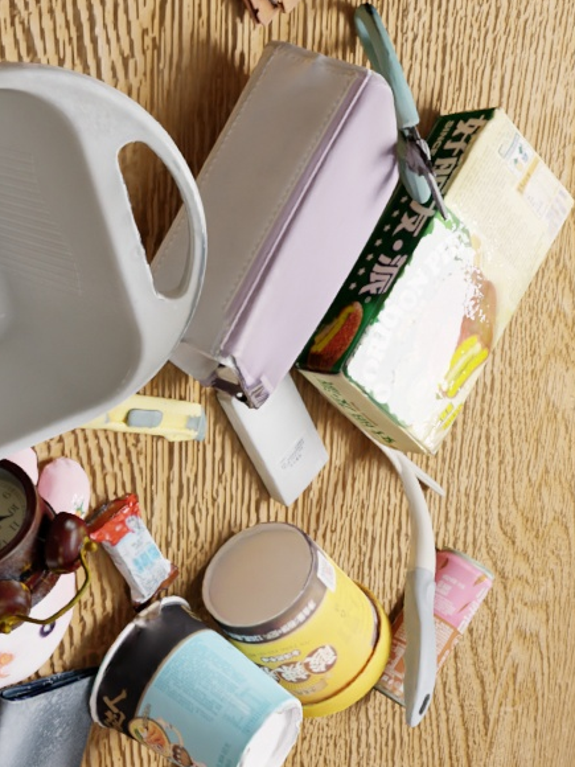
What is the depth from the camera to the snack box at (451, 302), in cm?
90.3
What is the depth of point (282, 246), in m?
0.722
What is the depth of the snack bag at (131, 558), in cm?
84.1
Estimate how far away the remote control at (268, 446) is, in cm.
90.2
